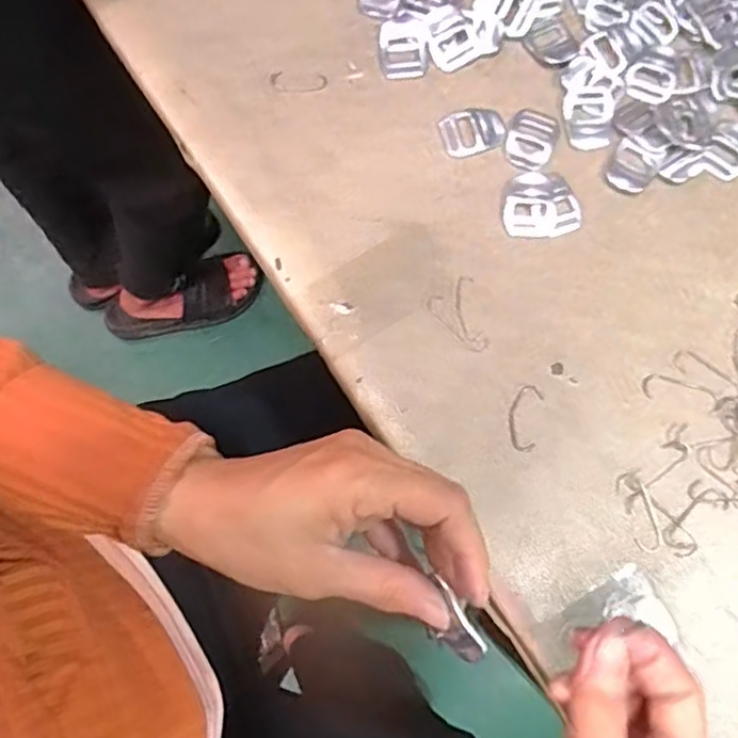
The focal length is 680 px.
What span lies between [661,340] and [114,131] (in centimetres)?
62.6

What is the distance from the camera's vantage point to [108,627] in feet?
1.131

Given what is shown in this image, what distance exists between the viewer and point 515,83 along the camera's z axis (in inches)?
16.99

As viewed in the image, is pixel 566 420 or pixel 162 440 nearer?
pixel 162 440

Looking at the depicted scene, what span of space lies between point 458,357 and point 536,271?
0.238ft

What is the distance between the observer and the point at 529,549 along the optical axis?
378 millimetres

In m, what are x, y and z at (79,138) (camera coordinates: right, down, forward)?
(-0.319, -0.254, 0.752)

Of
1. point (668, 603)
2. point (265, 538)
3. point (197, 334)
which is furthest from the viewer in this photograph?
point (197, 334)

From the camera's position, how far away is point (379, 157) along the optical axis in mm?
420

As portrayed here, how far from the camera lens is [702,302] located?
0.408m

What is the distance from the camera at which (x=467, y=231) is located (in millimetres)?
413

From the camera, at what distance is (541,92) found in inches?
16.94

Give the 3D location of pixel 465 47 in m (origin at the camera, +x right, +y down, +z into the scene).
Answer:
(0.061, -0.204, 0.434)

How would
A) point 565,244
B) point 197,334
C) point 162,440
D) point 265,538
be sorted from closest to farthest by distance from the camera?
point 265,538
point 162,440
point 565,244
point 197,334

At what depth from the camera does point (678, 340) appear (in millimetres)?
403

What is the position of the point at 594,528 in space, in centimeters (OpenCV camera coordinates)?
(12.6, 8.9, 38.2)

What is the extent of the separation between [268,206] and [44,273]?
3.303 feet

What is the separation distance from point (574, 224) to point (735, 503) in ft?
0.609

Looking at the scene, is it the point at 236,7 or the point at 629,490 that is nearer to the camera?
the point at 629,490

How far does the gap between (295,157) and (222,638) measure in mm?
309

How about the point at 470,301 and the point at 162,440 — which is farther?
the point at 470,301

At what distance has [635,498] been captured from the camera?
385 mm

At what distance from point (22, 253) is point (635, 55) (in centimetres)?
116.4
